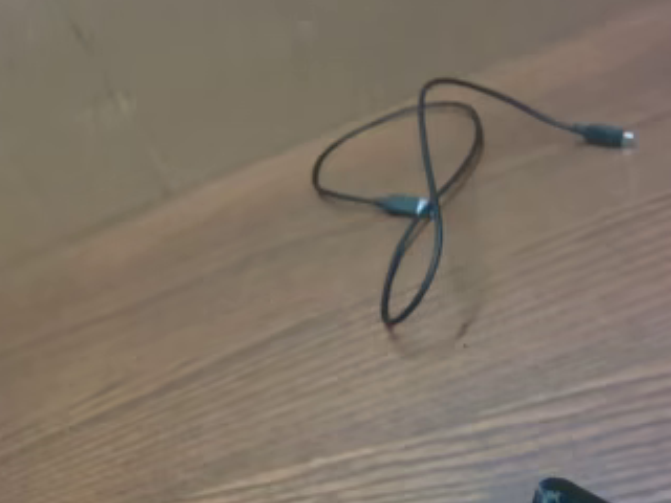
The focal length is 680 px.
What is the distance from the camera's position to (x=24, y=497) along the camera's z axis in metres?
0.45

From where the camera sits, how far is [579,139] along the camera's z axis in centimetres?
54.9

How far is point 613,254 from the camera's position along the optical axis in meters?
0.45

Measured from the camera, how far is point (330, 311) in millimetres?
493

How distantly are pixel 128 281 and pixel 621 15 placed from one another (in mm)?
503

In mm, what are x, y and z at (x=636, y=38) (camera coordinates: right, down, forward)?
(245, -178, 629)

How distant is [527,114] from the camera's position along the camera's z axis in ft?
1.96

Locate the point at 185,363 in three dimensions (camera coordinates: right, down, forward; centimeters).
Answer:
(-11.2, 8.4, 49.8)

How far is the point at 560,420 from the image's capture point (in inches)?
14.75

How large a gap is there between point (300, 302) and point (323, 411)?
10.6 centimetres

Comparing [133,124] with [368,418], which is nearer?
[368,418]

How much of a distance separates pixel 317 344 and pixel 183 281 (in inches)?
6.58

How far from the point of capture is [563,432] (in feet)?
1.21

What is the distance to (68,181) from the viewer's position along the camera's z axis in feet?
2.24

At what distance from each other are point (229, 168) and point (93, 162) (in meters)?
0.14

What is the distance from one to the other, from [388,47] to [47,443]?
1.510 feet

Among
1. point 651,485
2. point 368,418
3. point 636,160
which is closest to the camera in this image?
point 651,485

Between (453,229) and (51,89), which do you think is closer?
(453,229)

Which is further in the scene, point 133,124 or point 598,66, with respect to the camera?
point 133,124

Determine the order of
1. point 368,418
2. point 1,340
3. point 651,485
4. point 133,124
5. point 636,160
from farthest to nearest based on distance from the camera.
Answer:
point 133,124, point 1,340, point 636,160, point 368,418, point 651,485

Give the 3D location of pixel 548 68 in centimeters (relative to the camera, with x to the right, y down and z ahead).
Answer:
(17.9, -15.9, 64.0)

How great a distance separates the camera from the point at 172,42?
24.42 inches

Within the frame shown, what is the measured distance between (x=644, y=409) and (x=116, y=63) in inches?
19.98
